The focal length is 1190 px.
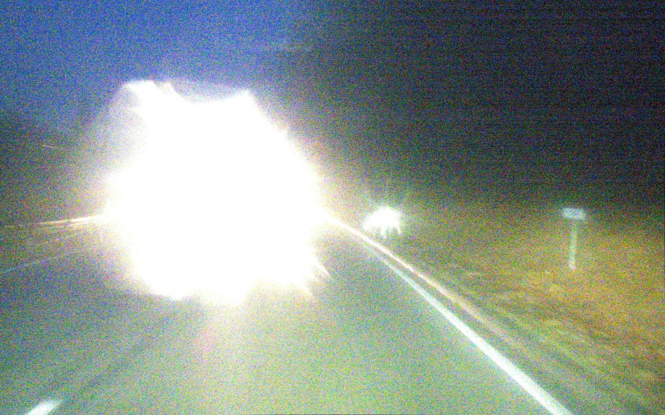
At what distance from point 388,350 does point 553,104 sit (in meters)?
23.8

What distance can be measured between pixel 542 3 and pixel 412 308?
16.0 meters

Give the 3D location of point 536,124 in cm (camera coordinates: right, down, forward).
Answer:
(619, -234, 3562)

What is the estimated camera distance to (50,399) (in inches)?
323

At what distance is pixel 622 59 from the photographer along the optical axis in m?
25.6

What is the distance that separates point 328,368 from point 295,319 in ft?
13.9

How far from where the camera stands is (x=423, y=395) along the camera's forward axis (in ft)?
28.6

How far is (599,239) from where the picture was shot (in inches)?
688

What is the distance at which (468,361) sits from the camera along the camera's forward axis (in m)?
10.4

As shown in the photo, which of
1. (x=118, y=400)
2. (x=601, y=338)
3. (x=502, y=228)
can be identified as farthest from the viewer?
(x=502, y=228)

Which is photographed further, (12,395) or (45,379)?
(45,379)

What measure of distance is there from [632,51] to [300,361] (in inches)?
698

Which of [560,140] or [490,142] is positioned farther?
[490,142]

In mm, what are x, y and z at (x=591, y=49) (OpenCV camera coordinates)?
(6133, -3581, 27839)

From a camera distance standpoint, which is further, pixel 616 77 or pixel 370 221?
pixel 370 221

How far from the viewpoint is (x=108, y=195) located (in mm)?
38323

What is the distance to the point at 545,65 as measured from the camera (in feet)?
113

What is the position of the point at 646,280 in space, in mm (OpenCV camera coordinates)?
(3618, 879, 13593)

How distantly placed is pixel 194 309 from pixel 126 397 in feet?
22.1

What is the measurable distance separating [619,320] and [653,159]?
12047 mm

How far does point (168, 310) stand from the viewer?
14.4m

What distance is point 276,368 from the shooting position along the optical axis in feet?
33.0

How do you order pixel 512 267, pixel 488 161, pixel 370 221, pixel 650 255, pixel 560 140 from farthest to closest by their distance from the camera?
pixel 488 161, pixel 370 221, pixel 560 140, pixel 512 267, pixel 650 255
